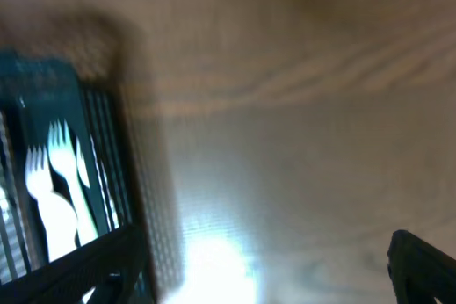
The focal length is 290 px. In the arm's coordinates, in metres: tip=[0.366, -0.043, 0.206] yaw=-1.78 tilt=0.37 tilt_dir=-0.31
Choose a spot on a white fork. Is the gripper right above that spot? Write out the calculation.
White fork: at (61, 148)
Where the gripper would land: (257, 165)
Gap right in the picture ≈ -0.203 m
Gap up in the picture ≈ 0.017 m
Picture right, in the arm's axes = (cos(yaw), sin(yaw)) = (cos(-1.78), sin(-1.78)) = (-0.208, -0.978)
Picture up, in the arm's axes = (-sin(yaw), cos(yaw)) = (0.978, -0.208)
Move = gap right × picture right + gap up × picture up = -0.203 × (-0.208, -0.978) + 0.017 × (0.978, -0.208) = (0.059, 0.195) m
Goal = tip + move = (0.366, -0.043) + (0.059, 0.195) = (0.425, 0.152) m
Distance to move = √(0.059² + 0.195²) = 0.204 m
Lined up (within 0.02 m)? 0.204 ≥ 0.02, so no
